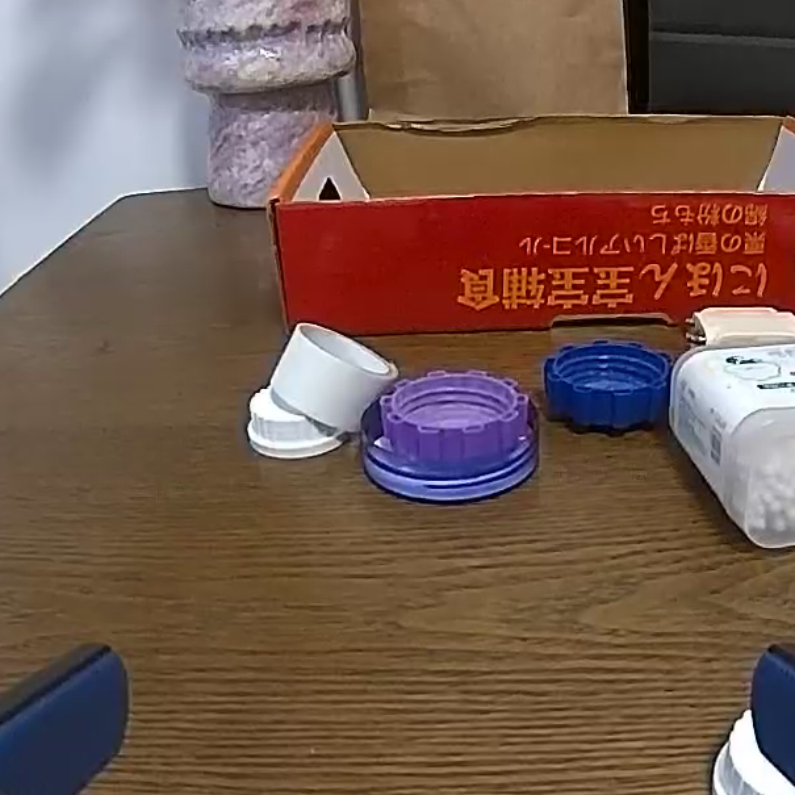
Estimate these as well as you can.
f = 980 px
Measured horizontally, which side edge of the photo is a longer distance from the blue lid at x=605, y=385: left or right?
left
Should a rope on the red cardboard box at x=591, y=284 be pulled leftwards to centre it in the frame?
yes
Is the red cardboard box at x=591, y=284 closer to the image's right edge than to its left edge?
yes
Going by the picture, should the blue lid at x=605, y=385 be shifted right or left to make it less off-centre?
left
